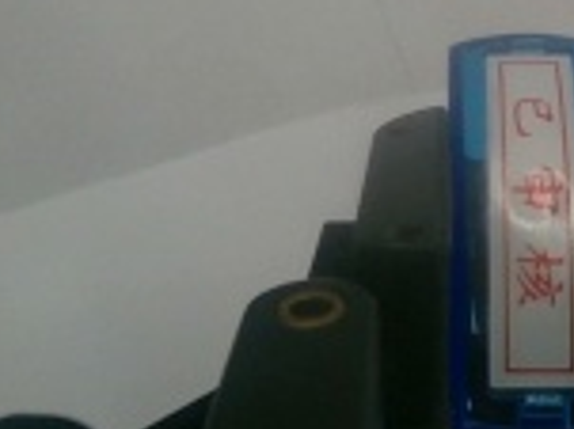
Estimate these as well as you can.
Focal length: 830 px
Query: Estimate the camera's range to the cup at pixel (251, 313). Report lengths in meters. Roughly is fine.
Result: I don't see any cup in this image.
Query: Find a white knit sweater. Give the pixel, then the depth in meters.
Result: I don't see the white knit sweater anywhere in the frame.
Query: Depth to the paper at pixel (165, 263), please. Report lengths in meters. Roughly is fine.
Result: 0.17 m.
